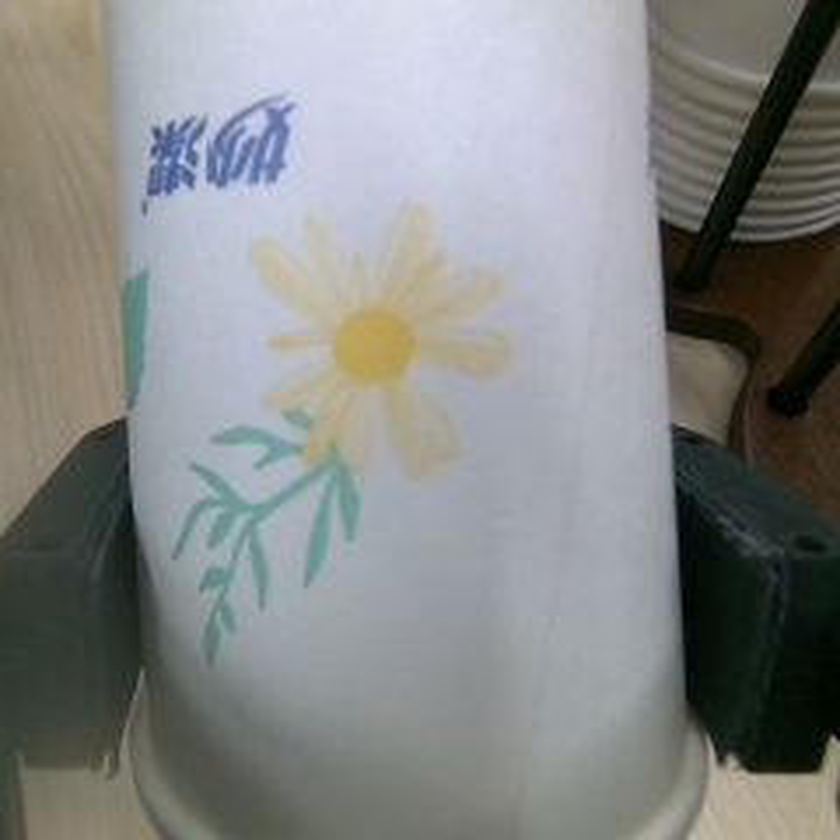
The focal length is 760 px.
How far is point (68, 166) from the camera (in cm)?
25.9
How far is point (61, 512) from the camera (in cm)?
6.8
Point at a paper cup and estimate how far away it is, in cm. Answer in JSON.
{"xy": [390, 292], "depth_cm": 5.2}
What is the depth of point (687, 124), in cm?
17.3
